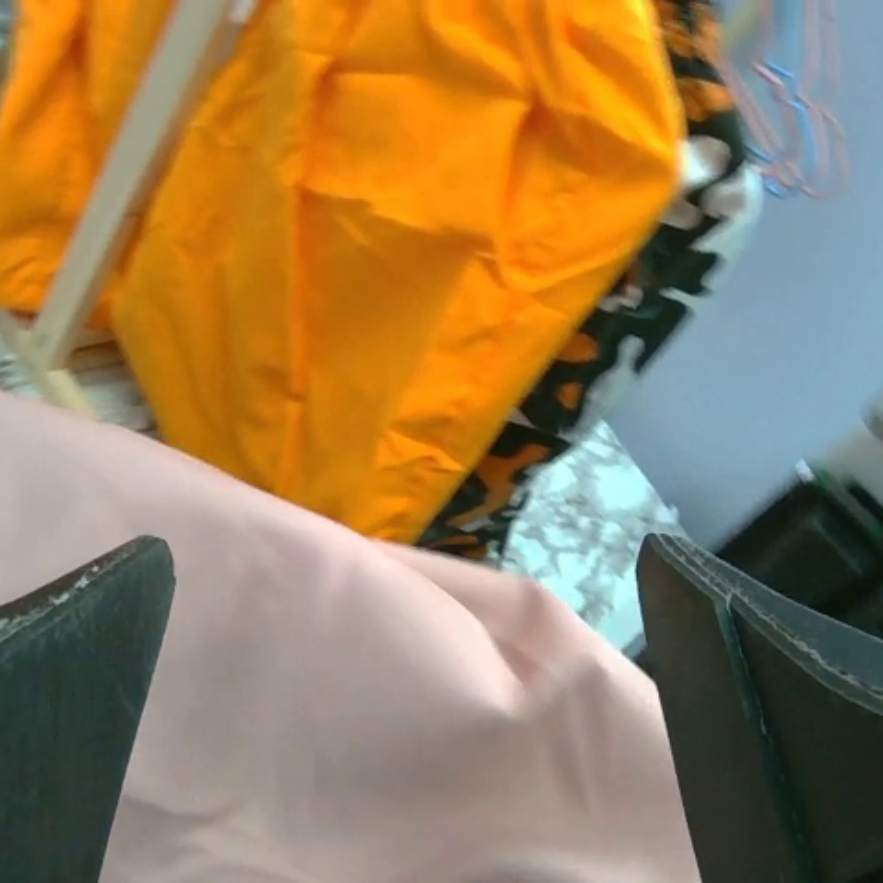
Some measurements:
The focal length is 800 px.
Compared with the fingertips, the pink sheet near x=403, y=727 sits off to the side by 0.2 in left.
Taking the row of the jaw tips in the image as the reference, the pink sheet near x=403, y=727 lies below it.
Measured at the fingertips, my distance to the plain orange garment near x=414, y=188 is 7.7 in.
